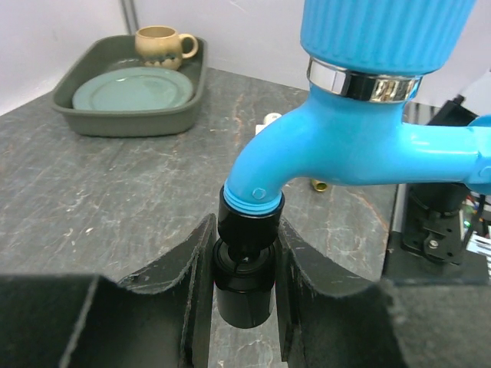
**Question:** Give me the width of the glazed tan mug at (157,42), please. In millimetres, please. Roughly is fine.
**Answer:** 137 mm

**Question:** I want to know how far the dark green rectangular tray at (113,53) is from the round teal plate at (132,88). In millimetres, please. Roughly is fine.
**Answer:** 176 mm

**Question:** Can you tell me which is farther away, the dark green rectangular tray at (113,53) or the round teal plate at (132,88)?
**Answer:** the dark green rectangular tray

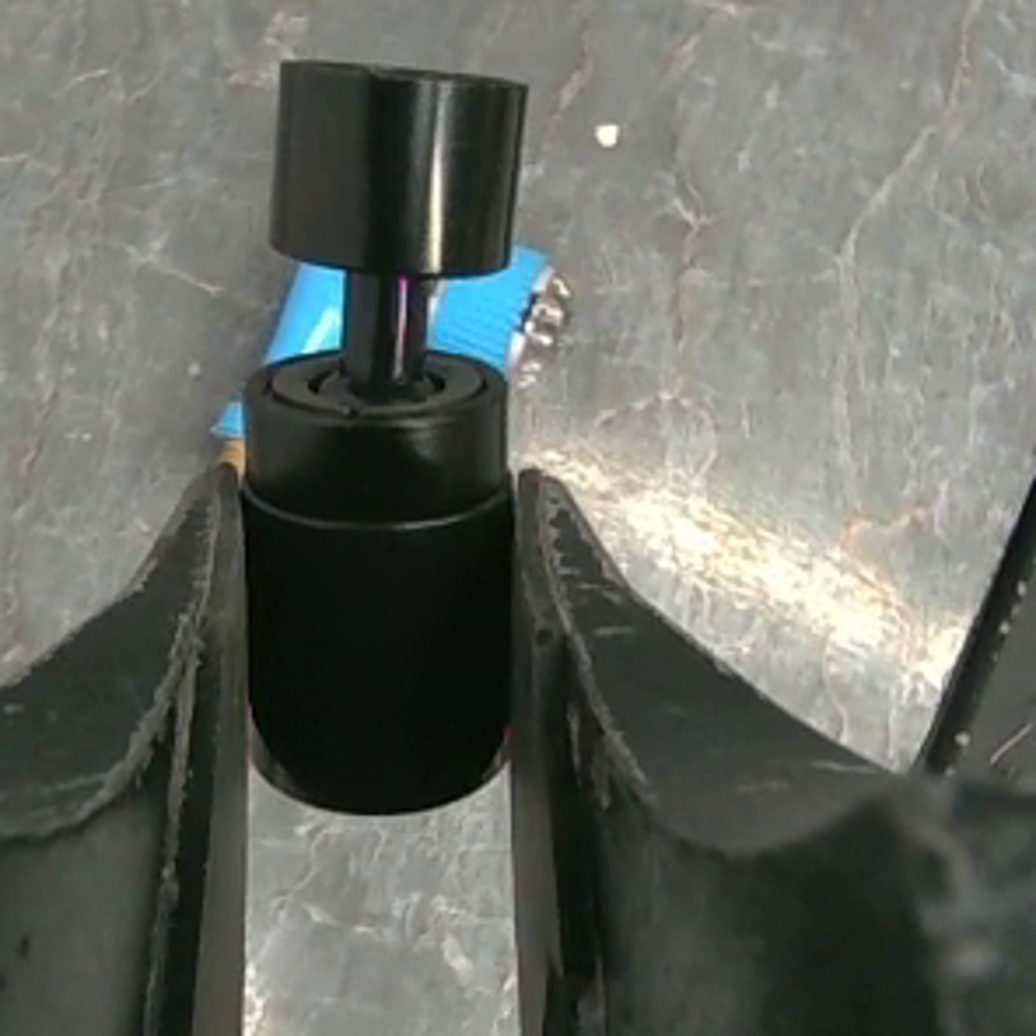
**Question:** Give me the width of the round black knob at (397,159), please. In millimetres, please. Roughly is fine.
**Answer:** 22 mm

